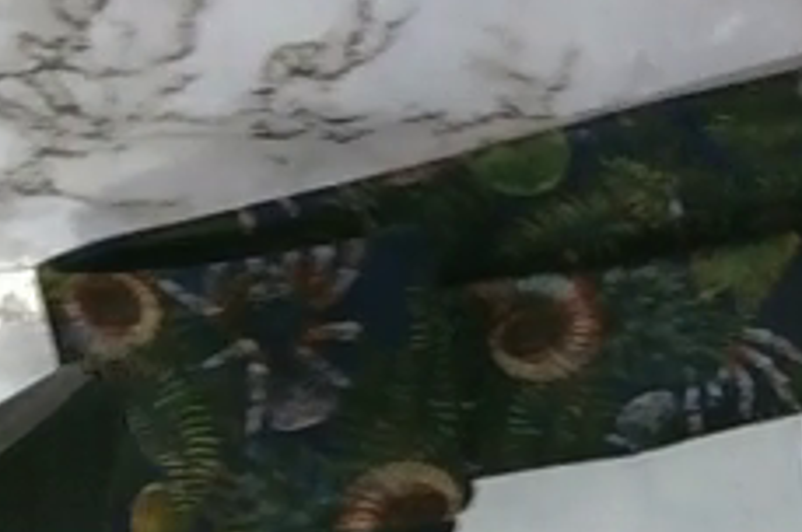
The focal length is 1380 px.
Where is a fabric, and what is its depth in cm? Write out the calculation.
Position in the image: (639, 281)
Opposite edges: (644, 110), (724, 429)
Apparent span = √((724 − 644)² + (429 − 110)²) = 329 px
True span ≈ 5.3 cm
Distance from the camera = focal length × true span / apparent span = 1380 × 5.3 / 329 = 22.2 cm
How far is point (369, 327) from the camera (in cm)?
19.1
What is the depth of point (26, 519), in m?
0.124
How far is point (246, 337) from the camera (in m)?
0.192
